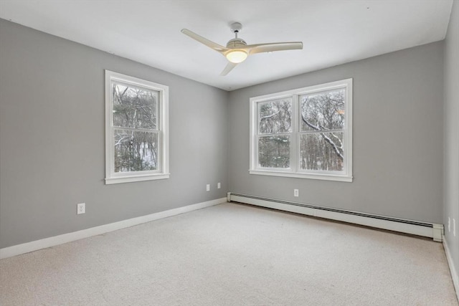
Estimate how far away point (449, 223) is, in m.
2.422
